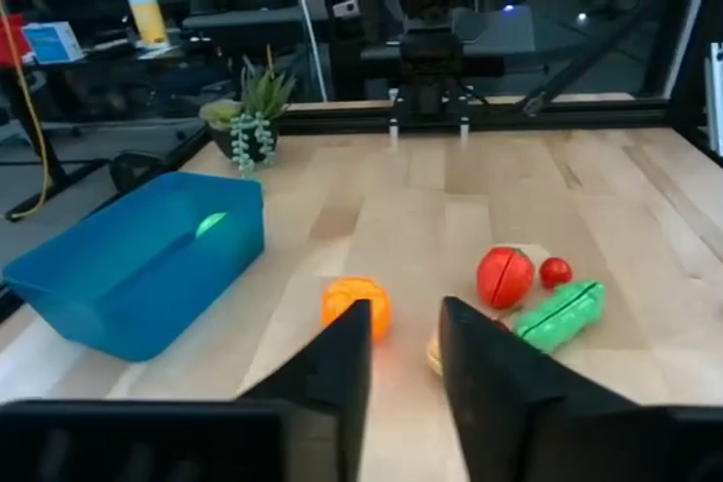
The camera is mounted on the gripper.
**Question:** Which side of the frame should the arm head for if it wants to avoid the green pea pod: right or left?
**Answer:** left

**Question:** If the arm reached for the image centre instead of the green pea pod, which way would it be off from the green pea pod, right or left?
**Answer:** left

